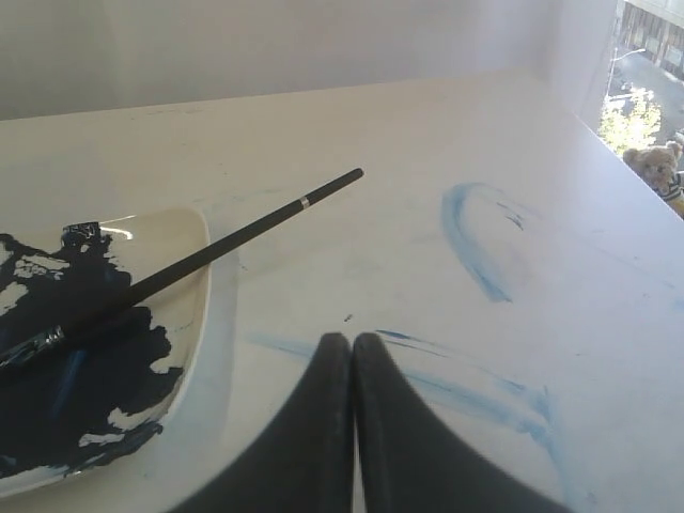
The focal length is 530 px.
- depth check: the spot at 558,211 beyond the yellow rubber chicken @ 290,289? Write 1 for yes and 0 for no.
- Yellow rubber chicken not found
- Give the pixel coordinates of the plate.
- 192,320
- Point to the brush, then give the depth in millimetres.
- 214,254, 382 millimeters
